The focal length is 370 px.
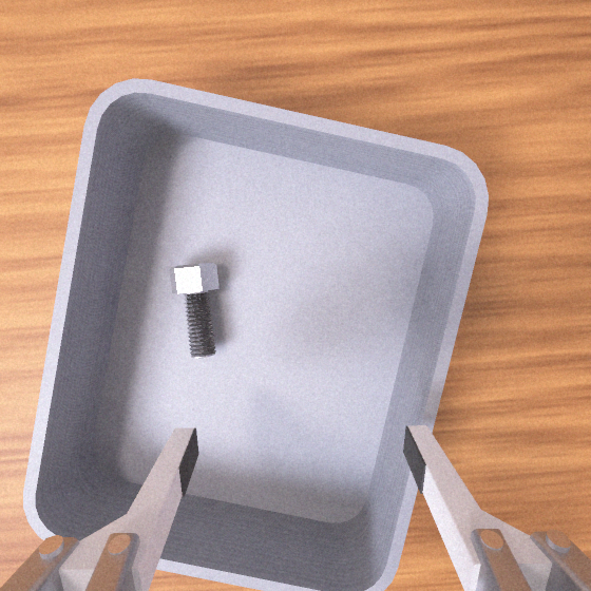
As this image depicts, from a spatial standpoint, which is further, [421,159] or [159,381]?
[159,381]

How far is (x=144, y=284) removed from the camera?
176 mm

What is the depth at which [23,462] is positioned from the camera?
18.6 cm

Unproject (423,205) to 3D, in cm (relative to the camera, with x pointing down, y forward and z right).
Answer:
(-4.3, 17.4, 6.1)

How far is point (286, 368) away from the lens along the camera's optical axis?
179 millimetres

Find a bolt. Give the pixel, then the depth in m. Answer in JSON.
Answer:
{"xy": [197, 308], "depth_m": 0.163}

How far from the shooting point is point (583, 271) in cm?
17.9

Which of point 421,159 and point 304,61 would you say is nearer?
point 421,159

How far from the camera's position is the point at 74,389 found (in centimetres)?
15.4

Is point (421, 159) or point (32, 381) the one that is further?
point (32, 381)

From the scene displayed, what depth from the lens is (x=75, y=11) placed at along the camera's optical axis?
0.169m

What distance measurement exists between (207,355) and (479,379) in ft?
0.439

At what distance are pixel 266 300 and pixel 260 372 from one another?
0.116 feet

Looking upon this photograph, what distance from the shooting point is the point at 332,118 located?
0.569ft

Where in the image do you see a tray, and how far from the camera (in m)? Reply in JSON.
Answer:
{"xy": [291, 334], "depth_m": 0.178}

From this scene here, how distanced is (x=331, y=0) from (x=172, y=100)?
97 millimetres

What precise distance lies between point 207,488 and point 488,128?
222 mm

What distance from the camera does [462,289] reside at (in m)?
0.136

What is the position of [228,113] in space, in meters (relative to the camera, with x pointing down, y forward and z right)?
(-0.066, 0.133, -0.024)
